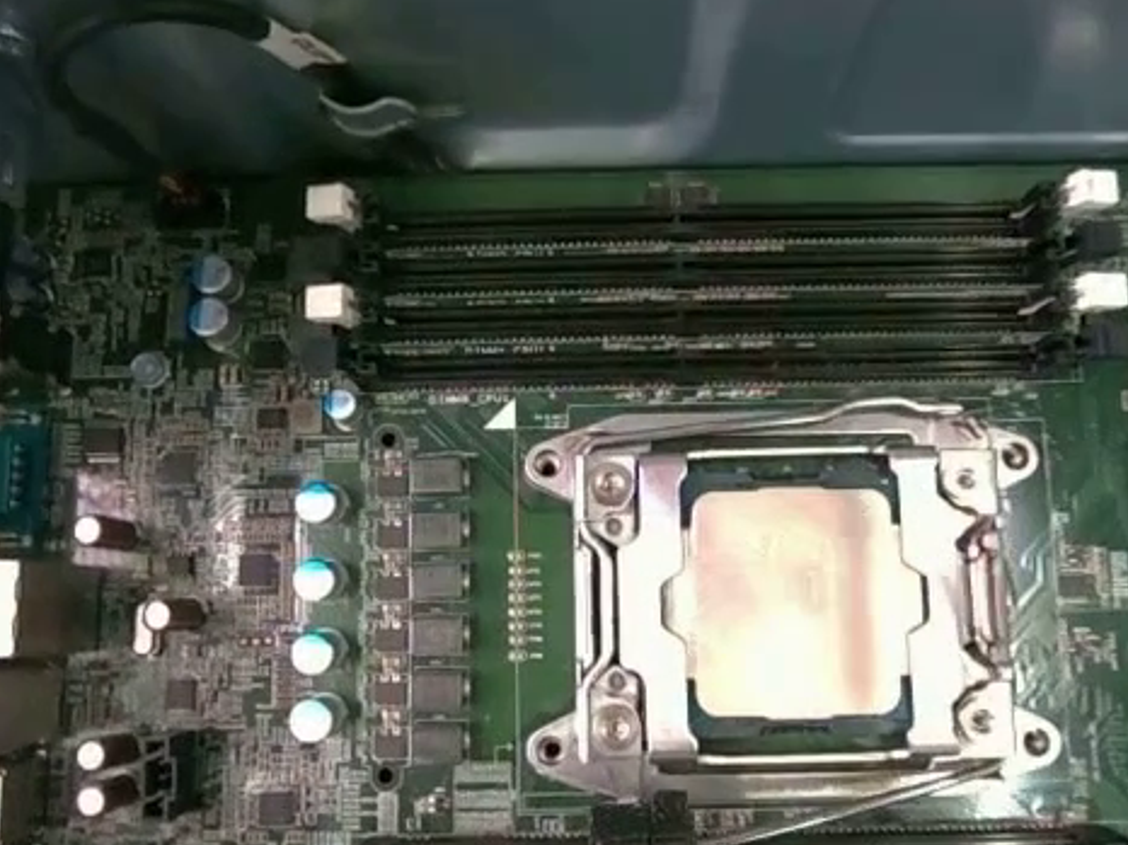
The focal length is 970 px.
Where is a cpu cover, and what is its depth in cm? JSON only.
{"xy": [616, 608], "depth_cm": 18.5}
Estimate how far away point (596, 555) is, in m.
0.19
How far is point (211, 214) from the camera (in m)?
0.20
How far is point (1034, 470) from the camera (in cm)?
19.3
